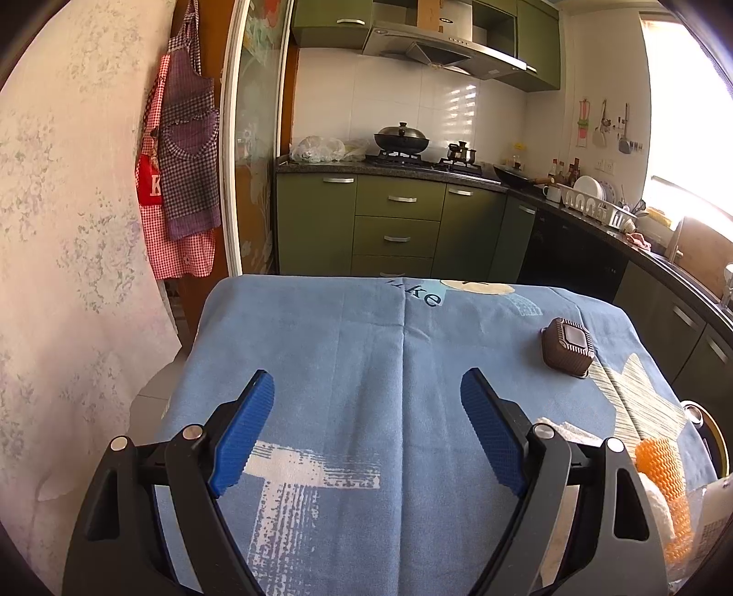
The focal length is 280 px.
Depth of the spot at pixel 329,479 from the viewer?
around 16 cm
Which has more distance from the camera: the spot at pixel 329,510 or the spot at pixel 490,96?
the spot at pixel 490,96
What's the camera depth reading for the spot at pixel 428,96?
around 149 cm
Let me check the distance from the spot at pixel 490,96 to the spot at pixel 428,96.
around 50 cm
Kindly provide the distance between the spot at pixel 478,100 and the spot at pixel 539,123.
around 49 cm
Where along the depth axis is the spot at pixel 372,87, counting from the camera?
around 143 cm
